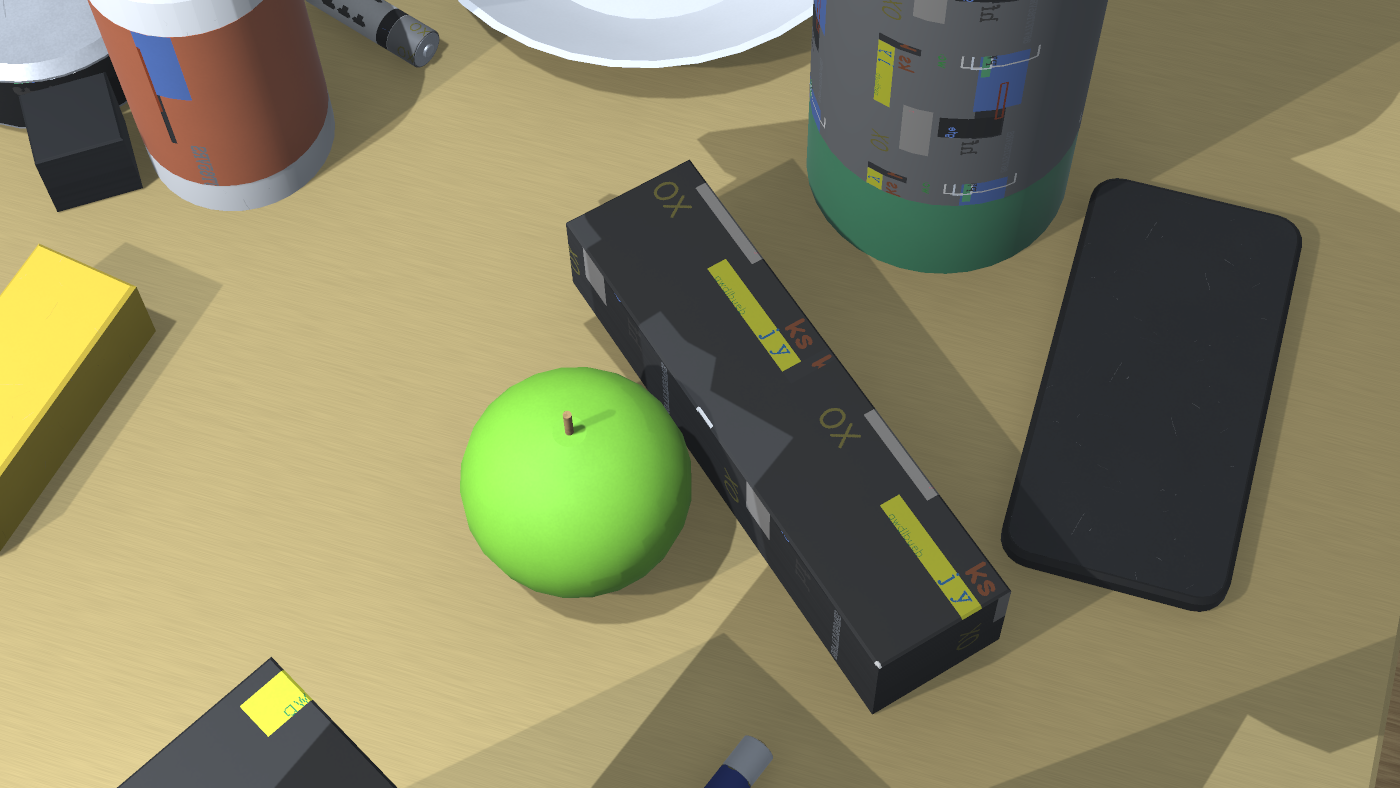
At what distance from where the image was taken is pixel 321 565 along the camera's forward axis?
2.290 ft

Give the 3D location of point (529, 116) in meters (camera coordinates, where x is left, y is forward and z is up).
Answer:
(0.058, 0.779, 0.095)

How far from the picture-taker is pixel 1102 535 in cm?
69.0

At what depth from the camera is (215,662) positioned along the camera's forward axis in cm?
68.3

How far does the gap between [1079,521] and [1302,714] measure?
86 millimetres

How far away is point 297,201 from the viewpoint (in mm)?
763

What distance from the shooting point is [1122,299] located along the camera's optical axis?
73.0cm

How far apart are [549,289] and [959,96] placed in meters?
0.159

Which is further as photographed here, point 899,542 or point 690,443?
point 690,443

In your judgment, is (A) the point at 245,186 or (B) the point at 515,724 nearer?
(B) the point at 515,724

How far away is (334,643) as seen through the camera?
0.685 m

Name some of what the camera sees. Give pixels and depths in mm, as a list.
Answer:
- phone (1154, 396): 713 mm
- block (80, 142): 740 mm

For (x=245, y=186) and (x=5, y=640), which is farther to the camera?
(x=245, y=186)

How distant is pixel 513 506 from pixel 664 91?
197mm

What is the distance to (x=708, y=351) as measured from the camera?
69.0 centimetres

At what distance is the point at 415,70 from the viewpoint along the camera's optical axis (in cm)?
78.9

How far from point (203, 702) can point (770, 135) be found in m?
0.266

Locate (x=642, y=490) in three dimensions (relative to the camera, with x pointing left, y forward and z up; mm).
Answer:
(16, 648, -27)
